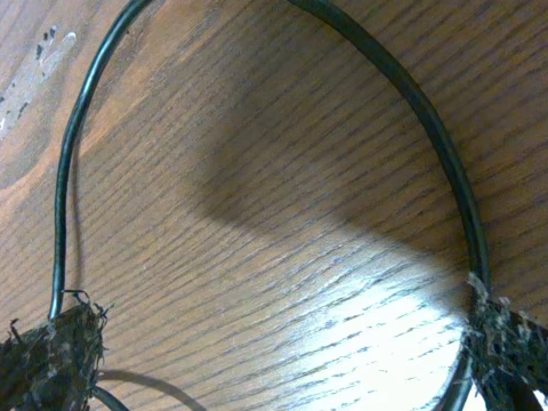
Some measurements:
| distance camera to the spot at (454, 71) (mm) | 95 |
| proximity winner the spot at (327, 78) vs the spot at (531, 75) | spot at (531, 75) |
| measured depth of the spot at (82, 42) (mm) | 150 |
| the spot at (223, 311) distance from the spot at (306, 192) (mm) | 57 |
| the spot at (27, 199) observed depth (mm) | 181 |
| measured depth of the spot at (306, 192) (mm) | 118 |
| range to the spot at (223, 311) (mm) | 139 |
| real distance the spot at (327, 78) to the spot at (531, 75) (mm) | 51 |
